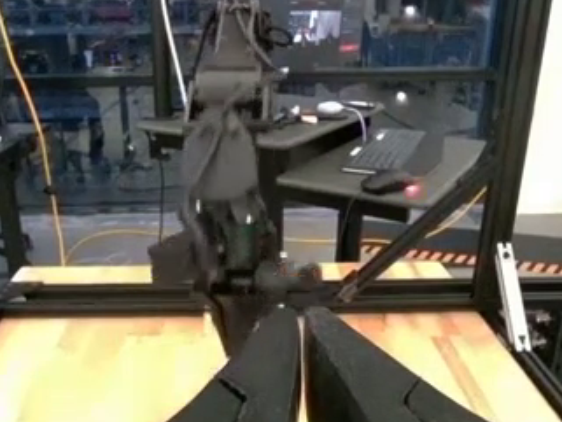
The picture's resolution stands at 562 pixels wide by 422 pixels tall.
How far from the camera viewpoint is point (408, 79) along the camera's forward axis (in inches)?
140.13

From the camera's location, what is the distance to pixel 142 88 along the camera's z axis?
137.17 inches

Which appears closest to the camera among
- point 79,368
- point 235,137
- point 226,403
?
point 226,403

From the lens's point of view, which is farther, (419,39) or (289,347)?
(419,39)

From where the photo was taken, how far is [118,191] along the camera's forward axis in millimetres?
3644

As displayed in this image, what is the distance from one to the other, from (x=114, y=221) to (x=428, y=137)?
7.565 ft

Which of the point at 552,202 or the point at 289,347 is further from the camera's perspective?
the point at 552,202

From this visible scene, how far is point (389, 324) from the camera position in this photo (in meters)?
0.800

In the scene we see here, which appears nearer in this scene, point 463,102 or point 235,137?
point 235,137

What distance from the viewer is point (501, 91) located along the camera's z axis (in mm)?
737

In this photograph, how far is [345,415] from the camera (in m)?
0.073

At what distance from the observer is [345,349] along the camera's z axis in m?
0.084

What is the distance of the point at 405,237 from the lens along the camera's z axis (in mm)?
808

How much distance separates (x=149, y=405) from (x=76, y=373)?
0.117 m

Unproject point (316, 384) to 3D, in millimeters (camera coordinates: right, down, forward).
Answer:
(5, 27, 88)

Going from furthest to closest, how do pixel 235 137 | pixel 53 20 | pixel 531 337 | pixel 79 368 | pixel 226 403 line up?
pixel 53 20 → pixel 531 337 → pixel 79 368 → pixel 235 137 → pixel 226 403

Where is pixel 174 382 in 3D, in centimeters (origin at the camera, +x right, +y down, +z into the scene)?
(-12.9, 20.7, 66.9)

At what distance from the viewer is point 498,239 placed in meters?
0.789

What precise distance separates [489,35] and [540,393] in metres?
3.333

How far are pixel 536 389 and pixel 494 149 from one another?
300 mm

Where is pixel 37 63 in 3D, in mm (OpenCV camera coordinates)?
(-1497, -902, 3429)

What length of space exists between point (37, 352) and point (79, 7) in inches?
122.58

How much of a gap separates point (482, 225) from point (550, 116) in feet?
9.813
